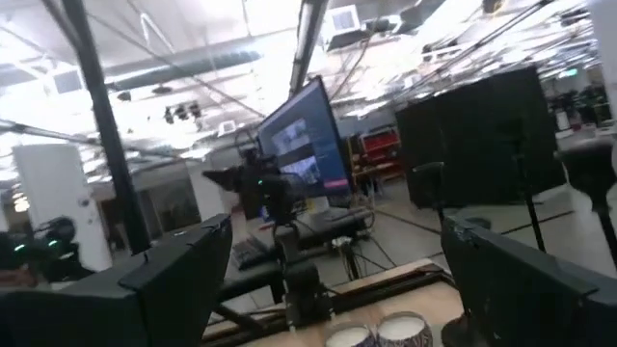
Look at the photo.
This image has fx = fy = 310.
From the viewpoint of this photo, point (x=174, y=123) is 4.91 m away.
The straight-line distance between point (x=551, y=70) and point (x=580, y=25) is 0.66 m.
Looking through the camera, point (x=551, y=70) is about 4.72 m away.
